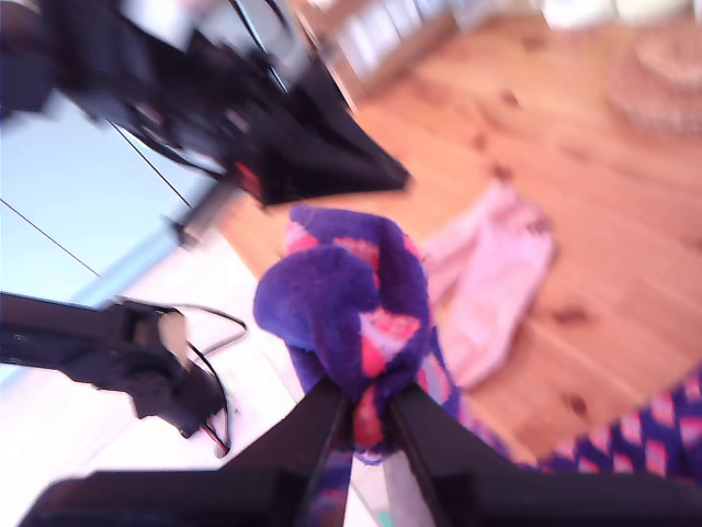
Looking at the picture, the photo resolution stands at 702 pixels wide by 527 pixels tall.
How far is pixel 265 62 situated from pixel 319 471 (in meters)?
0.245

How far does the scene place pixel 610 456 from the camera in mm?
353

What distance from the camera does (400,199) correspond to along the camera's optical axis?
0.653 meters

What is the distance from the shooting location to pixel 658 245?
46.1 centimetres

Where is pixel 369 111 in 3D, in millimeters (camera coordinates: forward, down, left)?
(831, -258, -18)

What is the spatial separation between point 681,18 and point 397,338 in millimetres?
768

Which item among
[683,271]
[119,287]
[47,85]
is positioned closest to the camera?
[47,85]

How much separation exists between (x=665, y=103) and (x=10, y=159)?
6.199 feet

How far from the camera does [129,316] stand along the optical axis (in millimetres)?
442

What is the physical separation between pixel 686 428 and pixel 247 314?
18.39 inches

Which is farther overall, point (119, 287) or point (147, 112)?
point (119, 287)

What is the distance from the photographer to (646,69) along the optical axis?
1.838ft

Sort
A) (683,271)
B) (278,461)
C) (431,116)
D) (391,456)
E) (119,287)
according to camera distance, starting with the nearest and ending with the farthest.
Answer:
(278,461), (391,456), (683,271), (431,116), (119,287)

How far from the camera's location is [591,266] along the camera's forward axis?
18.68 inches

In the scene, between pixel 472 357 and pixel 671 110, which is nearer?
pixel 472 357

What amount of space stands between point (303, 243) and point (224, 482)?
7.3 centimetres

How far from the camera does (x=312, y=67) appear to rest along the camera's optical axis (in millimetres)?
269

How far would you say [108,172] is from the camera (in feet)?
6.125

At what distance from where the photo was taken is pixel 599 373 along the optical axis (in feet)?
1.341

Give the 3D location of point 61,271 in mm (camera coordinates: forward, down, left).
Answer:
(1920, 22, 1141)

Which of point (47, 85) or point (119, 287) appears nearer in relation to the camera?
point (47, 85)

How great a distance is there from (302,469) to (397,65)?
2.895 ft

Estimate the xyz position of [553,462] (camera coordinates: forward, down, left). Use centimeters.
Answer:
(37.3, 14.7, -14.6)
